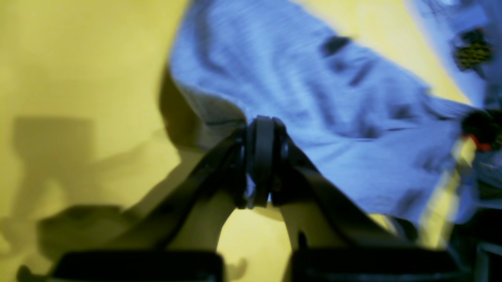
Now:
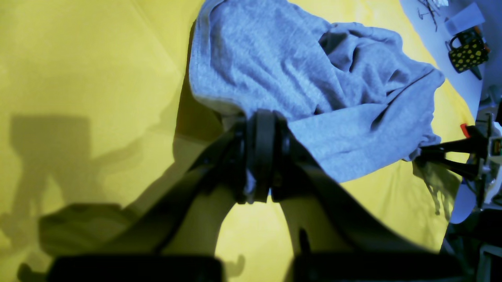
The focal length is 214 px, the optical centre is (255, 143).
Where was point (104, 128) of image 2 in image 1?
[104, 131]
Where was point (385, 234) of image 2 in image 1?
on the gripper
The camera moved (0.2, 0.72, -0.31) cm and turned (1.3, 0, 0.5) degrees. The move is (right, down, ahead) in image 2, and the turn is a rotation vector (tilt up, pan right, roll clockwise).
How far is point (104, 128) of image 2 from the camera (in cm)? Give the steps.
Same point in image 1: (104, 131)
Lens distortion: small
Corrected for the turn = (104, 131) rotated by (-1.3, 0, -0.5) degrees = (104, 137)
Parallax in y = 137 - 128 = 9 px, too small to triangulate
Estimated depth ≈ 16.5 cm
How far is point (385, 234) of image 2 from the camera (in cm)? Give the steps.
Same point in image 1: it moves with the camera, so can't triangulate
Estimated depth ≈ 5.5 cm
